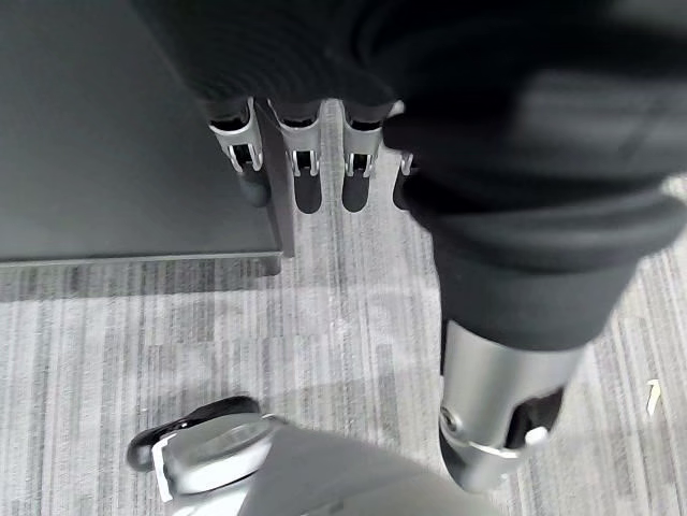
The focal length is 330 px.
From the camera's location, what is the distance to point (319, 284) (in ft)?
2.09

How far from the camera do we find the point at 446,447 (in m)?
0.12

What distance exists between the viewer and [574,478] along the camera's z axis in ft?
2.09

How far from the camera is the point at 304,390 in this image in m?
0.59

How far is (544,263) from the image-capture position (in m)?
0.07

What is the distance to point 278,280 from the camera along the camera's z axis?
62.9 centimetres

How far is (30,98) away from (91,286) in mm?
541

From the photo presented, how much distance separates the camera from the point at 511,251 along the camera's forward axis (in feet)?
0.22

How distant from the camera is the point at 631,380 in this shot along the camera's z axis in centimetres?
69.2

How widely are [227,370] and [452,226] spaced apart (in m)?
0.59

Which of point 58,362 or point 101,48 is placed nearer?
point 101,48

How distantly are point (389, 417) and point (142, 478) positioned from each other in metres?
0.42

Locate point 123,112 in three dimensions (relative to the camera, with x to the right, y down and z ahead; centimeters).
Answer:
(-11.1, -8.3, 16.7)

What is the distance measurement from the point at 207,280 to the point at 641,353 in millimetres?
903

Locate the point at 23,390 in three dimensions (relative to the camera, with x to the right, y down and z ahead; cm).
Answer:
(-53.3, 18.5, 54.6)

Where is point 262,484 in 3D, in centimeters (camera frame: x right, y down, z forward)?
(-5.6, 13.5, 21.9)

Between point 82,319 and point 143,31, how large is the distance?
0.61 meters

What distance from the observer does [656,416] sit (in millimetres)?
682

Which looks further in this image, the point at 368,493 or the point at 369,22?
the point at 368,493

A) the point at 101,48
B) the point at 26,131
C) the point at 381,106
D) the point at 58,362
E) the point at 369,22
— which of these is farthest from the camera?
the point at 58,362

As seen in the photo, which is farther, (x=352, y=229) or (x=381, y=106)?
(x=352, y=229)

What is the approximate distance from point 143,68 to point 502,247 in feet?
0.53

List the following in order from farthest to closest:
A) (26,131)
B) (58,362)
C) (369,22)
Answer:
(58,362)
(26,131)
(369,22)
